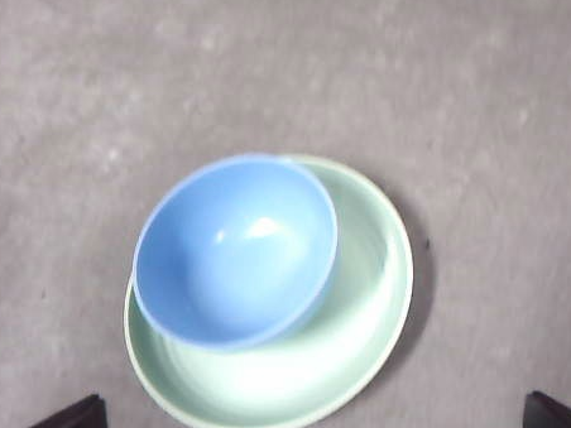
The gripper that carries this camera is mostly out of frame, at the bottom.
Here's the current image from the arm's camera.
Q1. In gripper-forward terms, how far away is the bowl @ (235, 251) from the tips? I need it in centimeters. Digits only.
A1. 29.0

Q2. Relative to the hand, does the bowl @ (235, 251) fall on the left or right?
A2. left

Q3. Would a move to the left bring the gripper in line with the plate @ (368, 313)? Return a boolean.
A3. false

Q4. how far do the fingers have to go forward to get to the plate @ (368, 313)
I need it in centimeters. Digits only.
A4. 23.6

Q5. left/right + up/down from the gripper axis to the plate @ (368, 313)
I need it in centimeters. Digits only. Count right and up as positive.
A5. 3.5, -8.7

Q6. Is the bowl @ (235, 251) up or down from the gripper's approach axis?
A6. down

